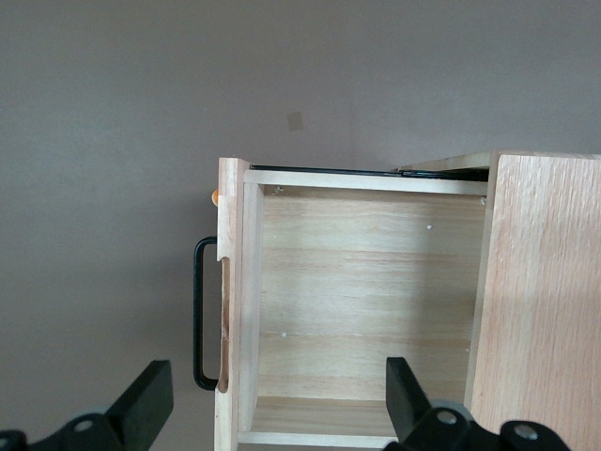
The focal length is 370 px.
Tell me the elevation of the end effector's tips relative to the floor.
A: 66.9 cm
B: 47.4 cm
B
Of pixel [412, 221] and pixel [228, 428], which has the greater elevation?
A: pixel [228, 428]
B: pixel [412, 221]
A
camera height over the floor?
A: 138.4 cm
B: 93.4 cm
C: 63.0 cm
C
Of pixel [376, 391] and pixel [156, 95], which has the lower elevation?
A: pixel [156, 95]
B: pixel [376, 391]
A
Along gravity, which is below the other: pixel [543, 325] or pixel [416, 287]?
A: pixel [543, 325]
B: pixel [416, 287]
B
